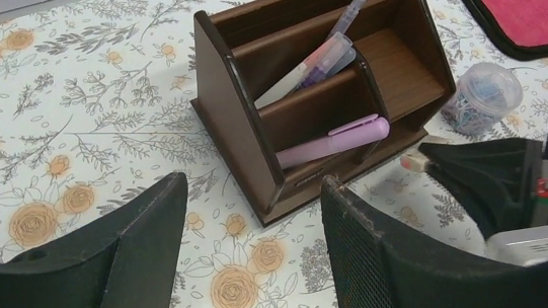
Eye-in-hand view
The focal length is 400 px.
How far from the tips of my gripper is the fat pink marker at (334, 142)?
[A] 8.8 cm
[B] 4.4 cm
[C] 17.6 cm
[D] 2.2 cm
[C] 17.6 cm
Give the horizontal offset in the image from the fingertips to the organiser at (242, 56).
left by 0.8 cm
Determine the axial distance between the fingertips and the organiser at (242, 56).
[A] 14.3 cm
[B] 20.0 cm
[A] 14.3 cm
